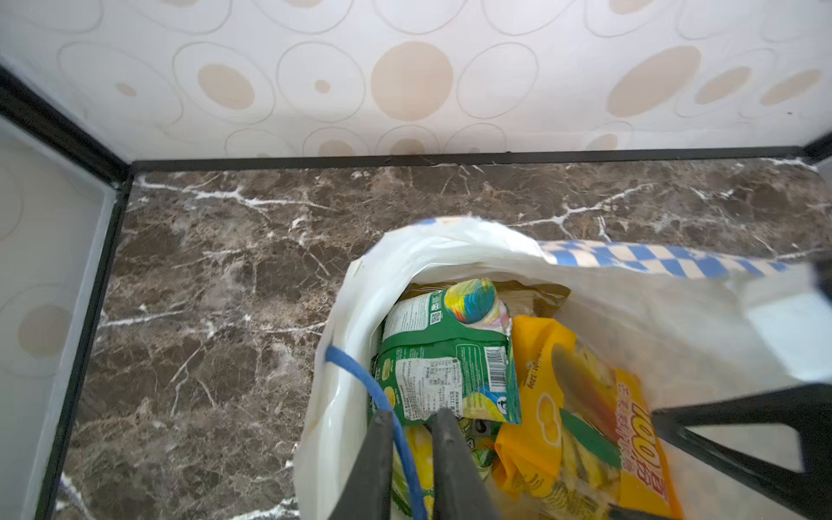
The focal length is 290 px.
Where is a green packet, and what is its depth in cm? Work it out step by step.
Pixel: (443, 363)
Edge pixels: (374, 364), (511, 349)
Span in the image = √((511 − 374)² + (364 − 349)²) = 138 px
Physical span ≈ 12.7 cm
Distance from the camera = focal length × physical span ÷ span in the image = 290 × 12.7 ÷ 138 = 26.7 cm
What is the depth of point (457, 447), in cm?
7.5
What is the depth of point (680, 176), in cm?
47.9
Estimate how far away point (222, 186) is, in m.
0.411
